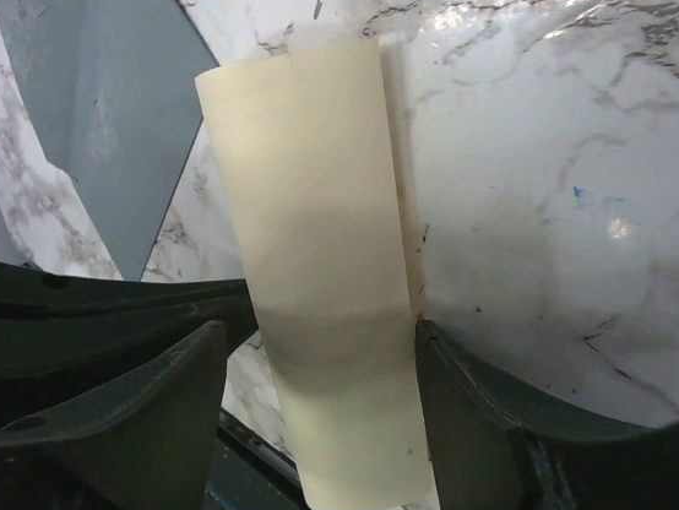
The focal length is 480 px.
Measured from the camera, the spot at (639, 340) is 11 centimeters away.
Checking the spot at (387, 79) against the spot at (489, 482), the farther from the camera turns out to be the spot at (387, 79).
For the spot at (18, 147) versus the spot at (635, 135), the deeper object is the spot at (18, 147).
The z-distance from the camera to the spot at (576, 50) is 10 centimeters.
